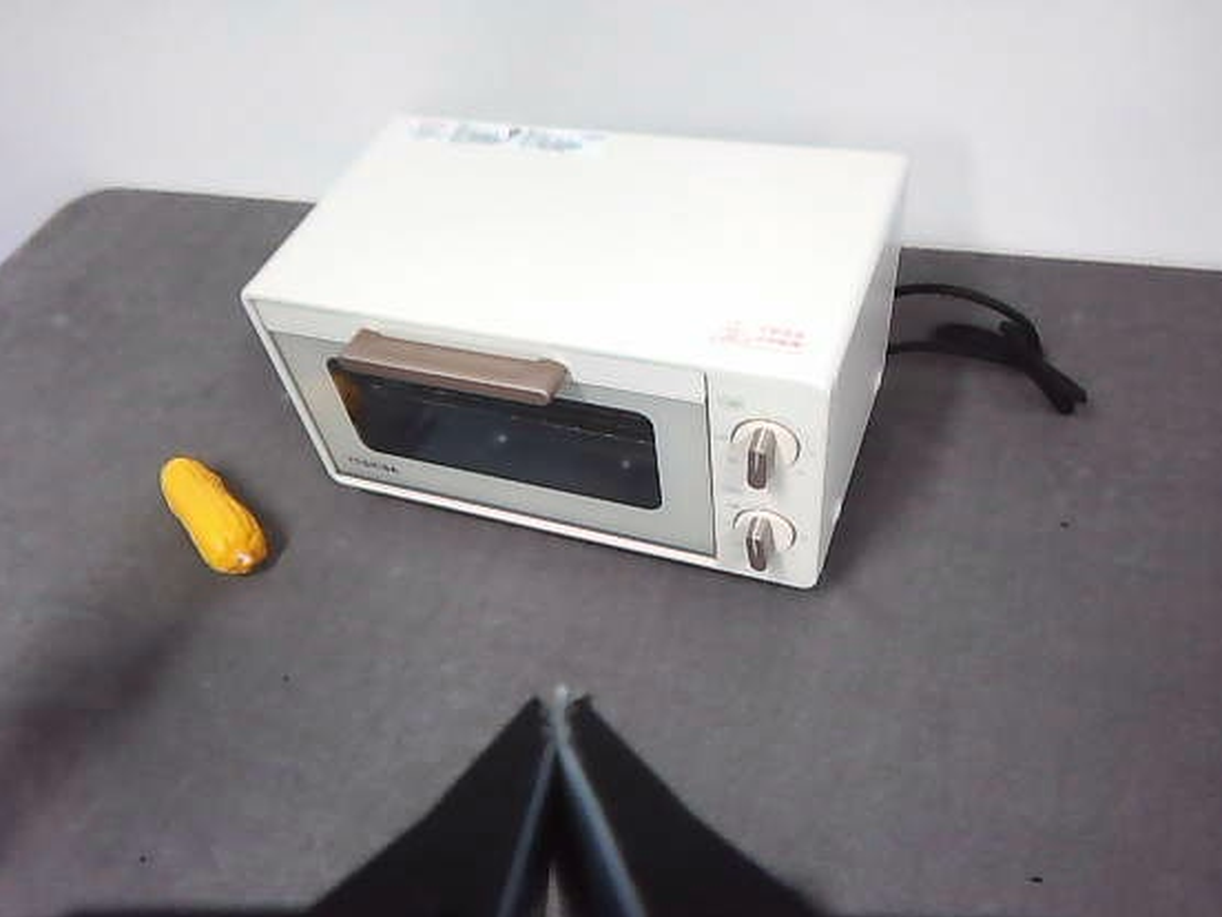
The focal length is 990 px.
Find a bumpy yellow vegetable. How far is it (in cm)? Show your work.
Pixel: (220, 526)
Edges: (187, 530), (235, 499)
Apparent span = √((235 − 187)² + (530 − 499)²) = 57 px
Real span ≈ 4.0 cm
Depth = focal length × real span / apparent span = 990 × 4.0 / 57 = 69.5 cm
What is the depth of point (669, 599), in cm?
66.6
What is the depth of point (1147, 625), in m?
0.607
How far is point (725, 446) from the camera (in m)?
0.548
